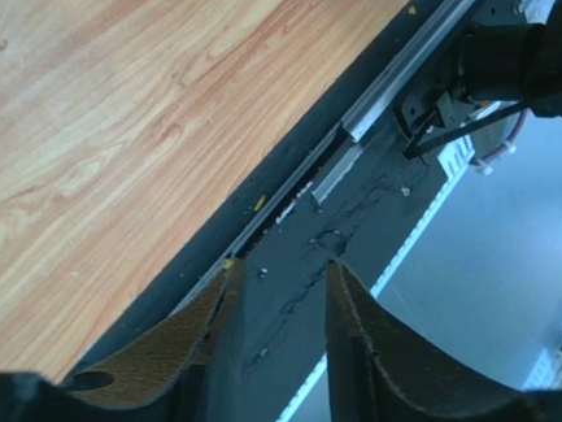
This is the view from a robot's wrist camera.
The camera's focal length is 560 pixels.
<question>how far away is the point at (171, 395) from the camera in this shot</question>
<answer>2.6 inches</answer>
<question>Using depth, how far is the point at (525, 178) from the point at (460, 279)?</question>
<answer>5.8 inches</answer>
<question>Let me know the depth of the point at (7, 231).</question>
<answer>10.7 inches</answer>
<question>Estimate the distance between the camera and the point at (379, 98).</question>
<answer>16.9 inches</answer>
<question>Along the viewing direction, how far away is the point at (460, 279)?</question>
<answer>21.7 inches</answer>
